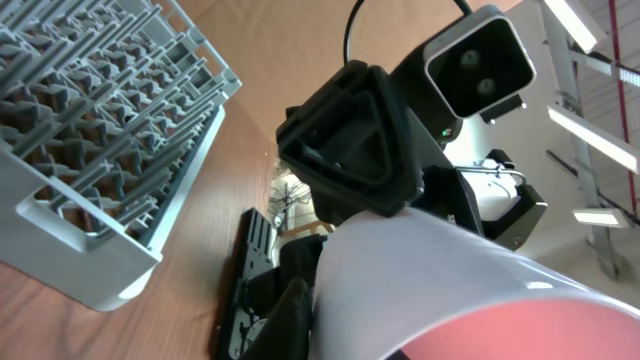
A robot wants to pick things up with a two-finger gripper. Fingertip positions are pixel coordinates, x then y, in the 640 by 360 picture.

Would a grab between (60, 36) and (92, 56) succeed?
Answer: Yes

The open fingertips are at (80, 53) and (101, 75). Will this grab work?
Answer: No

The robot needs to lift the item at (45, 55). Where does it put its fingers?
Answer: [[63, 36], [86, 60]]

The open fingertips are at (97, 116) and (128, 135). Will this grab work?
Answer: No

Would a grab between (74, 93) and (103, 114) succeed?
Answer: Yes

